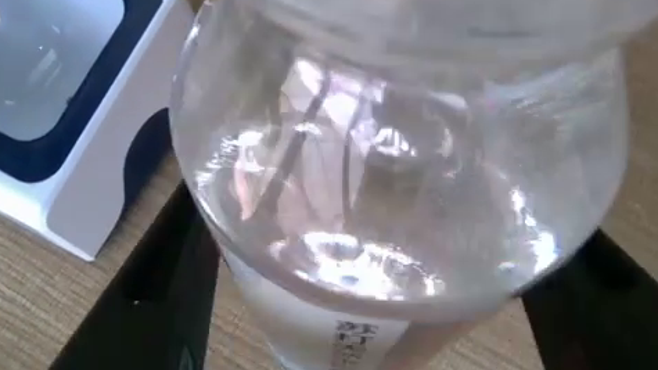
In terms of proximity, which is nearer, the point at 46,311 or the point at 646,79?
the point at 46,311

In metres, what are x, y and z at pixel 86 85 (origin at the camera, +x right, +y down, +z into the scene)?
(-0.103, -0.042, 0.189)

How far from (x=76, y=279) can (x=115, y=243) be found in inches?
0.98

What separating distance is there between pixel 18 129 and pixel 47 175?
27 millimetres

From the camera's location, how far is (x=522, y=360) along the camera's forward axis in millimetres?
215

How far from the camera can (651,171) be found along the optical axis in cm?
25.8

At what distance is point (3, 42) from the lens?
0.644 feet

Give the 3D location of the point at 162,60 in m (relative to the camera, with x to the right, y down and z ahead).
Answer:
(-0.077, -0.057, 0.207)

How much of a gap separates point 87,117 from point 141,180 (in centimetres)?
4.6

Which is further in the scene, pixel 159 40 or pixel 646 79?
pixel 646 79

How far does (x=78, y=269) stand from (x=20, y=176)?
68mm

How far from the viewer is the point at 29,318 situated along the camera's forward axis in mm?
209

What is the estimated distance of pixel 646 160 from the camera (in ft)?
0.854

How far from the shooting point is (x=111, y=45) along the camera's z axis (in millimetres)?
195

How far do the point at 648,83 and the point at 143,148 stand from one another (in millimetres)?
292

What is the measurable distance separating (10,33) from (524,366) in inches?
11.03

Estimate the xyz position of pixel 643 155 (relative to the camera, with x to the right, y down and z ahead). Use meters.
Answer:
(0.180, -0.017, 0.261)

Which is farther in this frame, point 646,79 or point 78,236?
point 646,79

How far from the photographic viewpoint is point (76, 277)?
215 millimetres

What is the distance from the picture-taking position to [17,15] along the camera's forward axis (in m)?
0.200

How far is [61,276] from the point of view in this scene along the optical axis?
215mm
